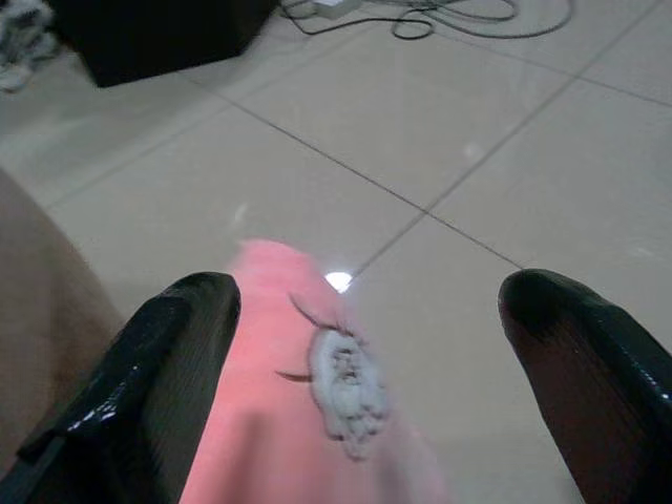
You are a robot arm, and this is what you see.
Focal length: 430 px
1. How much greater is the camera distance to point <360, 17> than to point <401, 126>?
30.6cm
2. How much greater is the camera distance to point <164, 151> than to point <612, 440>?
81.8cm
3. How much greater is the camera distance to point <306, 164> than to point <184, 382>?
75.6cm
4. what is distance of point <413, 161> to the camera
80.8cm
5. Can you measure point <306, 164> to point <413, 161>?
20.4cm
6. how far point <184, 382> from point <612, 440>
6.8cm
